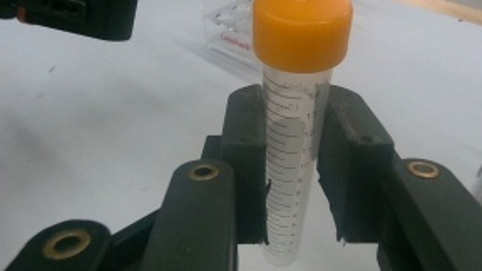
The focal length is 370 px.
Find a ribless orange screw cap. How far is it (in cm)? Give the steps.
Pixel: (302, 24)
Edge pixels: (253, 26), (350, 26)
Size in pixels = 350 - 253 = 97 px
Real size ~ 1.7 cm
Distance from the camera = focal length * real size / size in pixels = 370 * 1.7 / 97 = 6.5 cm
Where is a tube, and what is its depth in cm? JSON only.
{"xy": [292, 146], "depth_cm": 8.4}
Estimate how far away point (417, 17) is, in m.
0.426
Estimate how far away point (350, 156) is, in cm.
7.4
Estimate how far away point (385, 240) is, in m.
0.077
